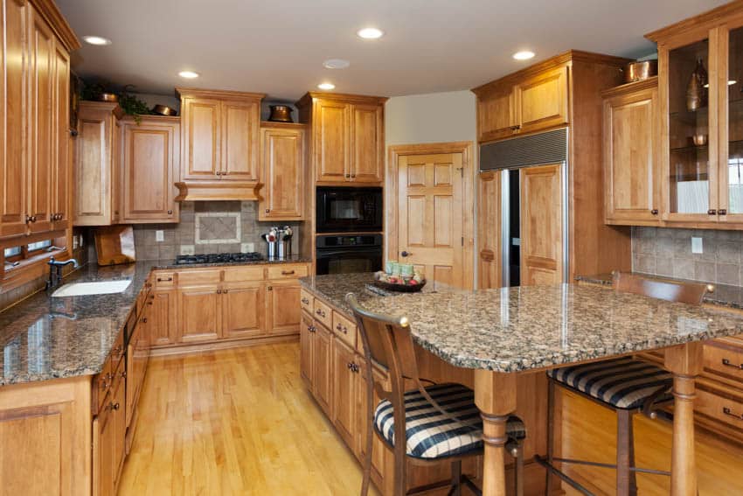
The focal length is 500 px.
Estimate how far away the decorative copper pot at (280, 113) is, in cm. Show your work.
Endpoints: (267, 118), (293, 118)
True span ≈ 26.2 cm
Span in pixels = 293 − 267 = 26 px
Distance = focal length × true span / span in pixels = 500 × 26.2 / 26 = 503.8 cm
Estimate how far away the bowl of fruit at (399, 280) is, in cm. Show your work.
Endpoints: (372, 280), (425, 285)
True span ≈ 28.6 cm
Span in pixels = √((425 − 372)² + (285 − 280)²) = 53 px
Distance = focal length × true span / span in pixels = 500 × 28.6 / 53 = 269.8 cm
